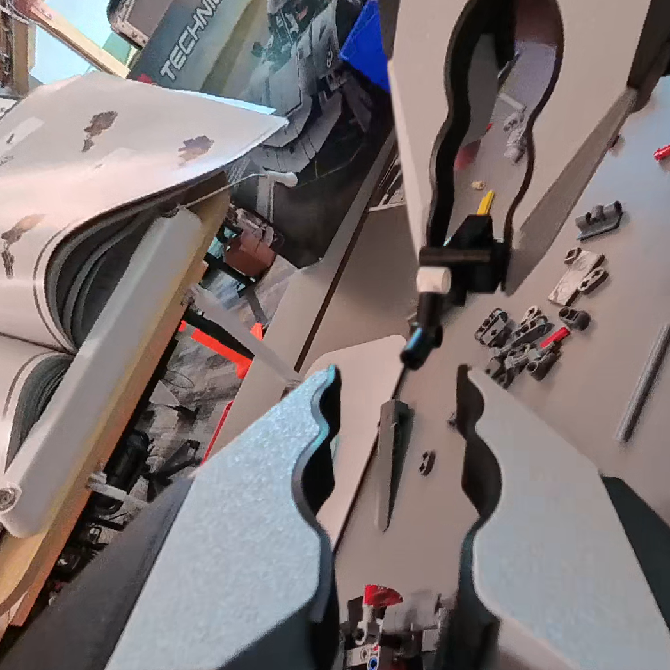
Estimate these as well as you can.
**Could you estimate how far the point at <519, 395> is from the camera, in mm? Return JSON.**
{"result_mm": 263}

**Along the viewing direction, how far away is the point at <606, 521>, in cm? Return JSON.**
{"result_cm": 7.5}

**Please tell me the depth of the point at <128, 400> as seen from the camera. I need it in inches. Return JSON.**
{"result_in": 12.6}

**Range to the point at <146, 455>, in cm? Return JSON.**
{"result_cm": 321.0}

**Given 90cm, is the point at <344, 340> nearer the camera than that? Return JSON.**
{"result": true}

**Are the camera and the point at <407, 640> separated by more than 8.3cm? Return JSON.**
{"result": true}

